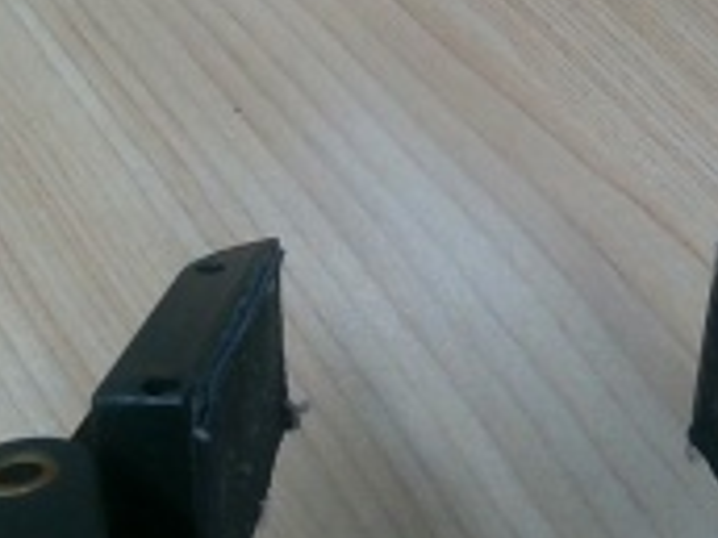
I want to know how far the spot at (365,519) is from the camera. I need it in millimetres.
Approx. 142 mm

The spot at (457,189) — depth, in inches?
Approx. 6.7 in

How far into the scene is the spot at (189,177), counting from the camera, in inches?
Approx. 6.7 in

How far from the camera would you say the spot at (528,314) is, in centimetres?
Approx. 16.0 cm

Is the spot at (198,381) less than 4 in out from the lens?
Yep

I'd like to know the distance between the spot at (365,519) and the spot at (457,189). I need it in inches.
Approx. 2.5 in

